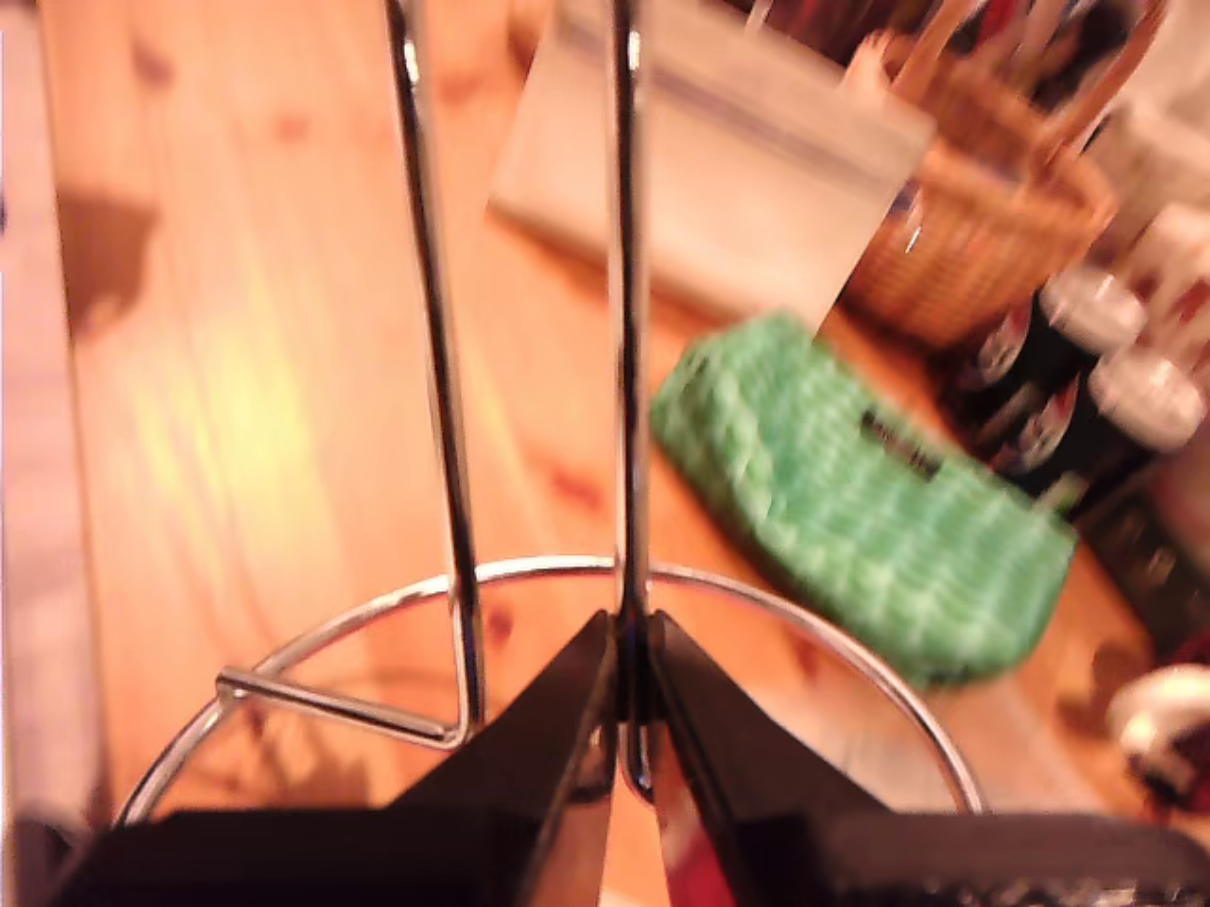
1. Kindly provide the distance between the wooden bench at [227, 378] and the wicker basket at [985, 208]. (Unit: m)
0.429
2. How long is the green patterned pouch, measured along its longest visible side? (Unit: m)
0.213
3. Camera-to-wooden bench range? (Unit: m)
0.382
